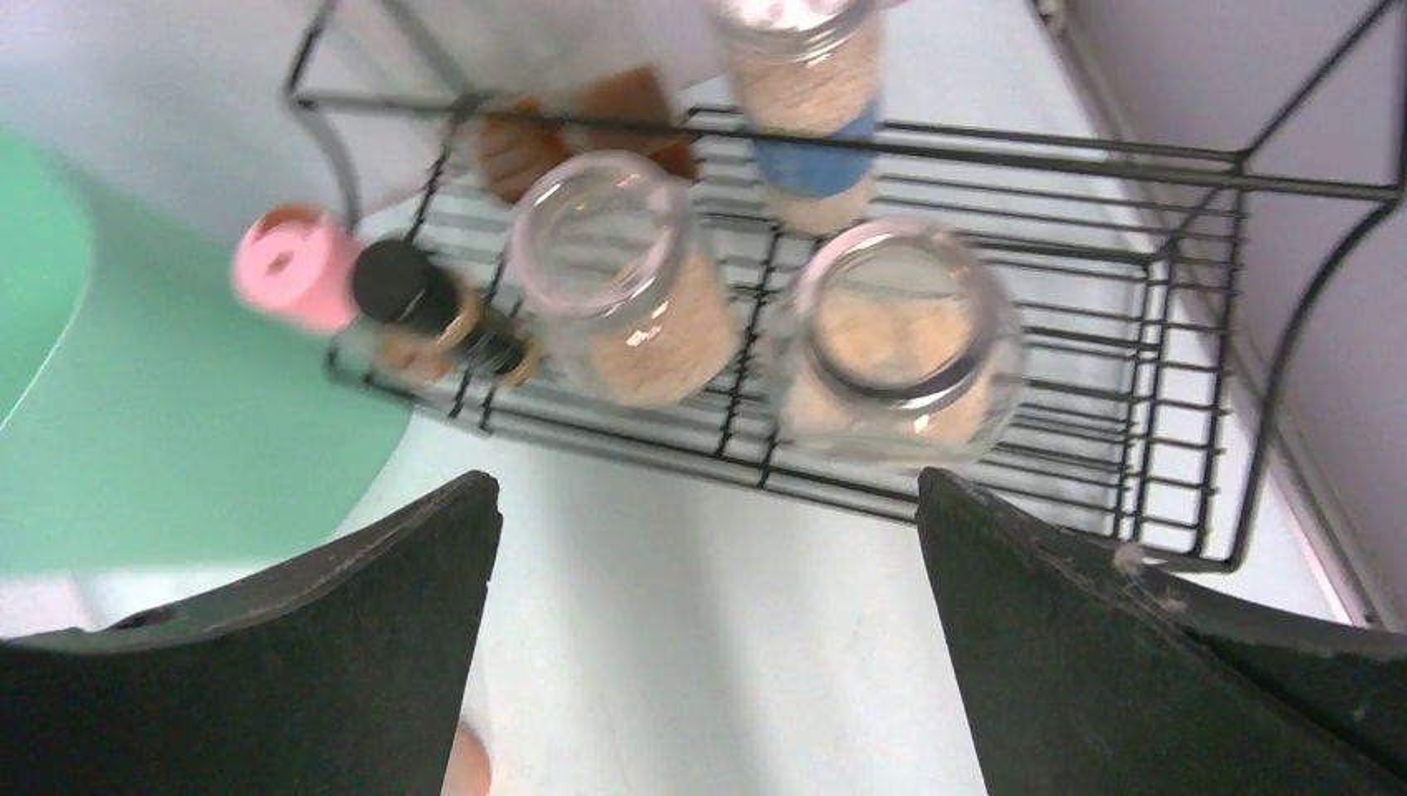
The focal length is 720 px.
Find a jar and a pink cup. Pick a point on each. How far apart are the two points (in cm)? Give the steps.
Jar: pixel (613, 266), depth ~ 27.2 cm
Pink cup: pixel (296, 256), depth ~ 29.5 cm
Difference in the image plane ~ 13.6 cm
Depth difference = 29.5 - 27.2 = 2.3 cm
Total distance = sqrt(difference in the image plane**2 + depth difference**2) = sqrt(13.6**2 + 2.3**2) = 13.8 cm
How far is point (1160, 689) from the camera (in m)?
0.070
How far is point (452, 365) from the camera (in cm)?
37.0
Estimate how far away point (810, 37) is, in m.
0.226
